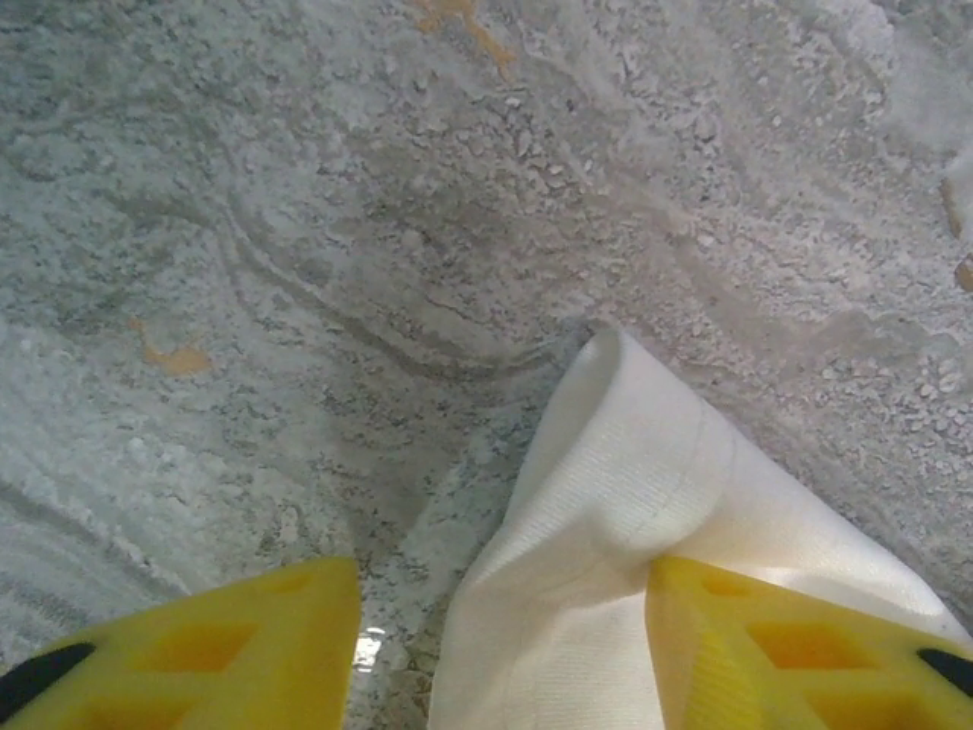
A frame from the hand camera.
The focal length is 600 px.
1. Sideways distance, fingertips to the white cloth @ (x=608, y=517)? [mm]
Right: 16 millimeters.
